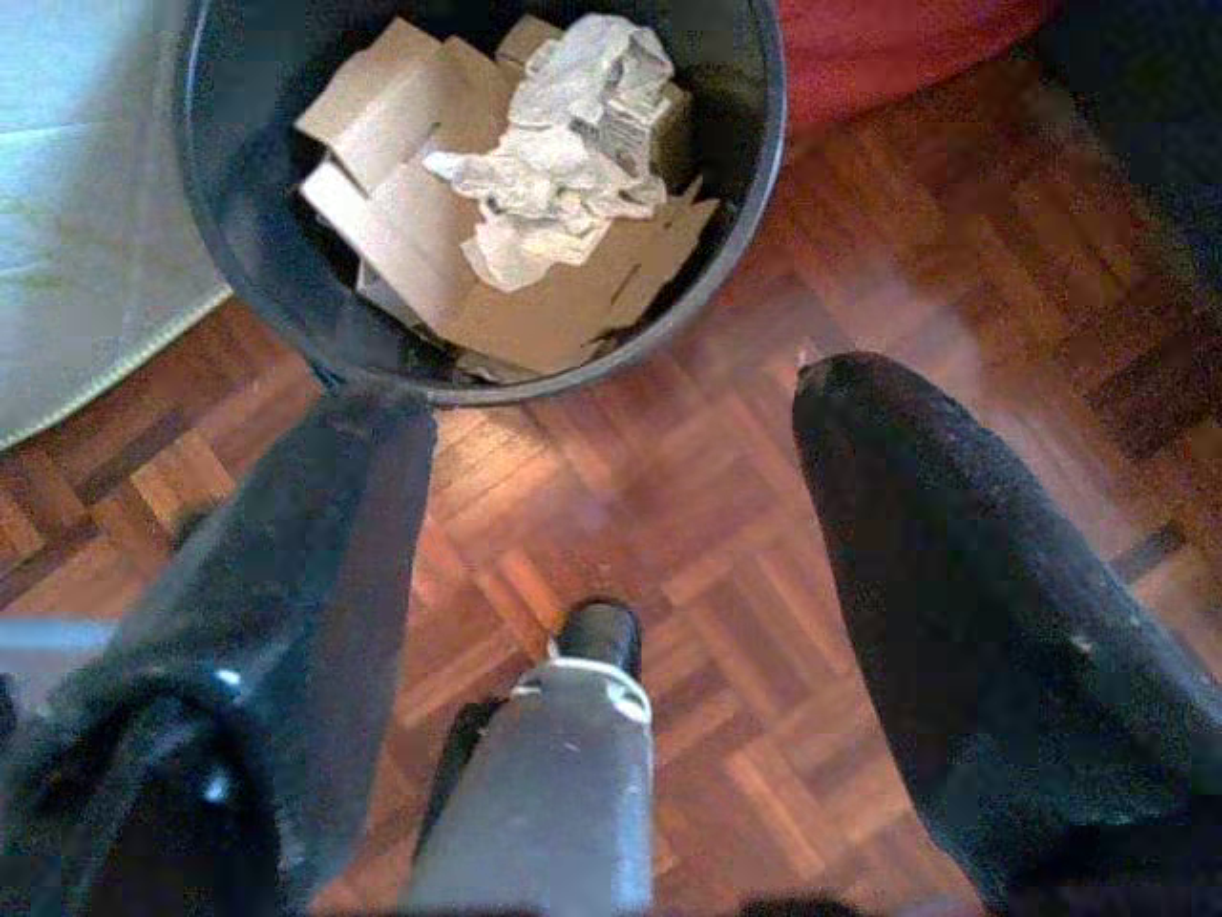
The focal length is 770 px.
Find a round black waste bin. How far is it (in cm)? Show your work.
Position in the image: (260, 58)
Edges: (191, 202), (766, 202)
Apparent span = 766 - 191 = 575 px
Real span ~ 27.3 cm
Depth = focal length * real span / apparent span = 770 * 27.3 / 575 = 36.6 cm
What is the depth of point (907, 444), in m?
0.073
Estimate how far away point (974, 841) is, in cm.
6.6
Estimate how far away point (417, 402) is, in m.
0.090
